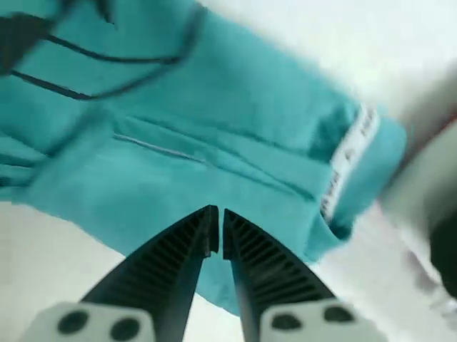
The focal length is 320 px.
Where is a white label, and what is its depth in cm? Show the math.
Location: (350, 153)
Edge pixels: (320, 212), (372, 108)
Size in the image = √((372 - 320)² + (212 - 108)²) = 116 px
Physical size ≈ 5.6 cm
Distance = focal length × physical size / size in the image = 320 × 5.6 / 116 = 15.4 cm
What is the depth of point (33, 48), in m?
0.14
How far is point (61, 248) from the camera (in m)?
0.17
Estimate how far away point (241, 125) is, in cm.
15.6
